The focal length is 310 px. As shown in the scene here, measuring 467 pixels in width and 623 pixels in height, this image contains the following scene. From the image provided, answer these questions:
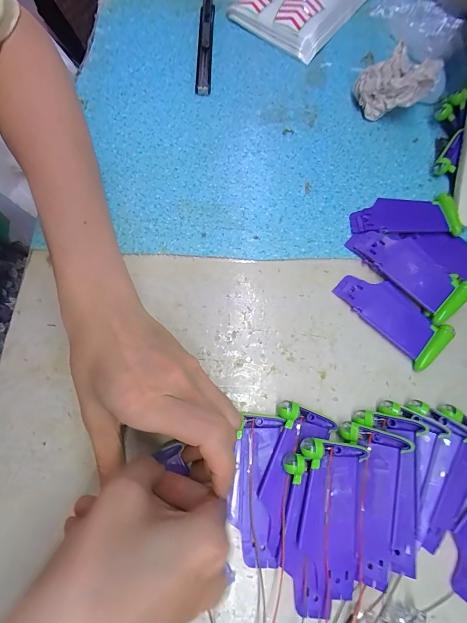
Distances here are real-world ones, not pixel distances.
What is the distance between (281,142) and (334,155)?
0.051m

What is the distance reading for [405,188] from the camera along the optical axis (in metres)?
0.294

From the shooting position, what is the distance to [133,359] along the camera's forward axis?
0.182 meters

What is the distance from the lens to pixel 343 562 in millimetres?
195

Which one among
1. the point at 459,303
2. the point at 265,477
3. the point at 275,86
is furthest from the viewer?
the point at 275,86

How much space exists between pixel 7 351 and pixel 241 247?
0.192 meters

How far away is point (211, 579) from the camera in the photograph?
14.2 cm

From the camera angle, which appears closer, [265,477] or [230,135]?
[265,477]

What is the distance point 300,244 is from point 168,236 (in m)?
0.112

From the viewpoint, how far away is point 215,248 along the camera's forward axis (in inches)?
10.34

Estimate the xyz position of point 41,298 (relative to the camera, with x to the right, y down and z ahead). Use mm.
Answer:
(-147, -10, 242)

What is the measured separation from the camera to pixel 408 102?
0.294 metres

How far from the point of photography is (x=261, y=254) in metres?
0.264

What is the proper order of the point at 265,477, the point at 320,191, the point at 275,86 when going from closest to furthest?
the point at 265,477 → the point at 320,191 → the point at 275,86

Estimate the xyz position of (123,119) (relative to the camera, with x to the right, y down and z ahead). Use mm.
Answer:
(-103, -180, 295)

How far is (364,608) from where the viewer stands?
7.58 inches

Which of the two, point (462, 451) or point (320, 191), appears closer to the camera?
point (462, 451)

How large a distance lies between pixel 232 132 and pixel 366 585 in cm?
36.2

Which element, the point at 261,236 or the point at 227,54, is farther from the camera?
the point at 227,54

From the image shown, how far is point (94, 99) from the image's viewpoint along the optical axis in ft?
0.974

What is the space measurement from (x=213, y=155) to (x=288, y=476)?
0.881ft

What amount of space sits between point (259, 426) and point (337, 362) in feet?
0.254

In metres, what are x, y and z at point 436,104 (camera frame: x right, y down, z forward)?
(0.210, -0.213, 0.324)
